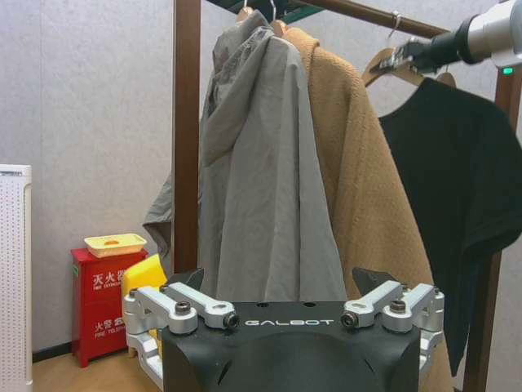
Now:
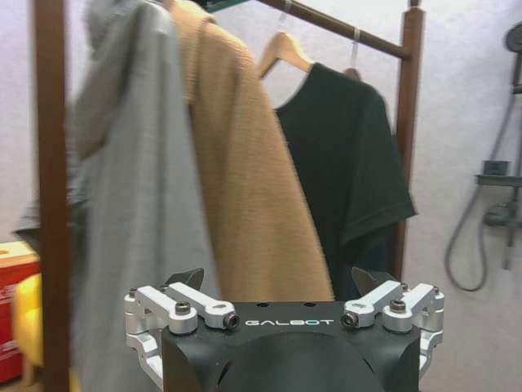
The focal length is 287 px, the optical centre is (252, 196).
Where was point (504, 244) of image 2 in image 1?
out of view
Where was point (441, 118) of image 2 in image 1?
out of view
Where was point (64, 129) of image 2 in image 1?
[195, 140]
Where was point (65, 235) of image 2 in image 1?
[193, 226]
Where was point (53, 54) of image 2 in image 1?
[189, 82]
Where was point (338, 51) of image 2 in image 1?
hidden
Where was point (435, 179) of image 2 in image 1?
out of view
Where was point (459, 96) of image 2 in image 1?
out of view
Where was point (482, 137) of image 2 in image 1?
out of view
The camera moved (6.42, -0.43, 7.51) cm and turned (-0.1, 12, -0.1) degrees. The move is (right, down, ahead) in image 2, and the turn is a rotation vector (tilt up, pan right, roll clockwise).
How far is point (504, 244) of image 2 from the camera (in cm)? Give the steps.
In image 1: out of view, so can't triangulate
Estimated depth ≈ 113.6 cm
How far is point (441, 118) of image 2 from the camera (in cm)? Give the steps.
In image 1: out of view, so can't triangulate
Estimated depth ≈ 123.7 cm
